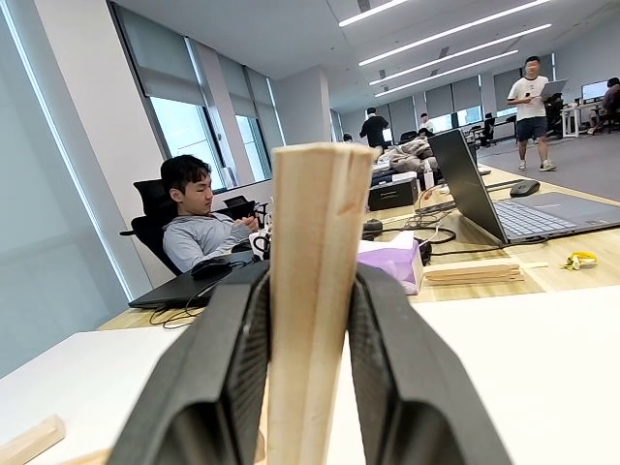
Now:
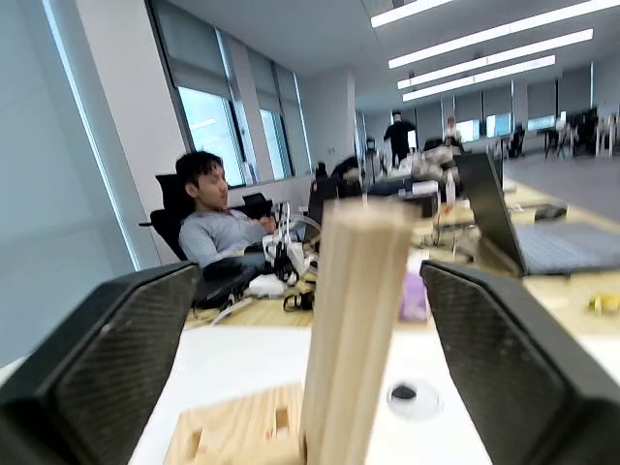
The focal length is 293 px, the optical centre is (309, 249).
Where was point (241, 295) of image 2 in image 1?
hidden
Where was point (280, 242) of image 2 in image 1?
[267, 234]
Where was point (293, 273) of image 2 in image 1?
hidden
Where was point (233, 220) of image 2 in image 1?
[218, 222]
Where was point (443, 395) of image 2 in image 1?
hidden
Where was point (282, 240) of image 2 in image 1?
[269, 233]
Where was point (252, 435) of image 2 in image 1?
hidden
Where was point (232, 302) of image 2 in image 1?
hidden
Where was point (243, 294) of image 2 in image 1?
hidden
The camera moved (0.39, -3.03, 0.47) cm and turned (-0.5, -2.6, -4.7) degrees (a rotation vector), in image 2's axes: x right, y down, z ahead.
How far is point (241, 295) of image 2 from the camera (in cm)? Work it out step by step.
In image 1: hidden, so can't triangulate
Depth by eye: about 69.2 cm
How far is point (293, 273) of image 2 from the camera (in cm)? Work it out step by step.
In image 1: hidden, so can't triangulate
Depth by eye: about 69.7 cm
